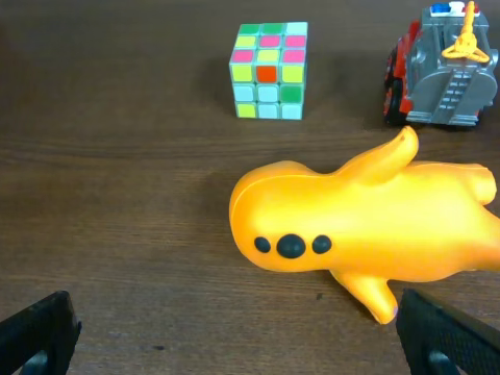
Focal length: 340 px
> Would the colour cube near (268, 58) have to shift right in the image to move horizontally toward the toy truck?
yes
> Which direction would be a mistaken instruction for sliding from the toy truck over to the colour cube near (268, 58) in this image, right or left?
right
> If they were exactly equal in size, which would fill more of the frame: the colour cube near (268, 58) or the yellow toy animal?
the yellow toy animal
> Is the gripper's left side, from the camera's view, the side facing the yellow toy animal?
no
> From the camera's perspective, should a hand pushing the yellow toy animal sideways toward the gripper start on its left or right side?
right
> When rendering a z-buffer whose values increase with distance from the camera, which has the larger value, the yellow toy animal or the colour cube near (268, 58)?
the colour cube
